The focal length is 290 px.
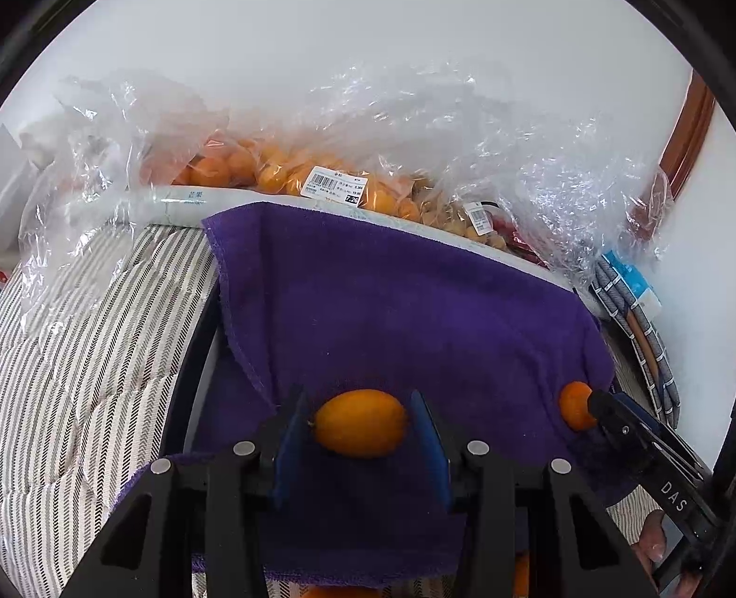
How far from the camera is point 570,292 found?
256 mm

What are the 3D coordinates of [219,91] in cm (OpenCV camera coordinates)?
(-16.8, -24.6, 23.8)

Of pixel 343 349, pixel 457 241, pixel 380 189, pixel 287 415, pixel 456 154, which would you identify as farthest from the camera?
pixel 456 154

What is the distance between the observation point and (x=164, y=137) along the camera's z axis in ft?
0.542

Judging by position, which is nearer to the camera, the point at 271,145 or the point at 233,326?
the point at 233,326

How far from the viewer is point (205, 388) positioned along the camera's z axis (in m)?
0.117

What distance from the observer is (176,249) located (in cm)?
18.5

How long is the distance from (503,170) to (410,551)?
0.362 meters

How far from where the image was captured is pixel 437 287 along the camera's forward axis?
22.4 cm

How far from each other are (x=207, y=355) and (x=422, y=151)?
29.5 cm

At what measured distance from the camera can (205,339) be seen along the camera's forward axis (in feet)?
0.391

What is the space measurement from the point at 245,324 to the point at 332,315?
5.7cm

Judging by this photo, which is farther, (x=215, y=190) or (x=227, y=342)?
(x=215, y=190)

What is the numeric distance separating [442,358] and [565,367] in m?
0.129

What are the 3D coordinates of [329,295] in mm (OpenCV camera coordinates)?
(-25, -2, 188)

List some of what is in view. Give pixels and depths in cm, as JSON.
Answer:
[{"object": "mandarin", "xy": [574, 405], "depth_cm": 16.1}, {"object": "oval orange kumquat", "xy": [361, 423], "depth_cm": 10.9}, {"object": "purple towel", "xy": [402, 313], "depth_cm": 19.8}]

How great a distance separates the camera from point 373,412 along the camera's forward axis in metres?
0.112

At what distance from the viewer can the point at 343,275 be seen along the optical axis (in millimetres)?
200
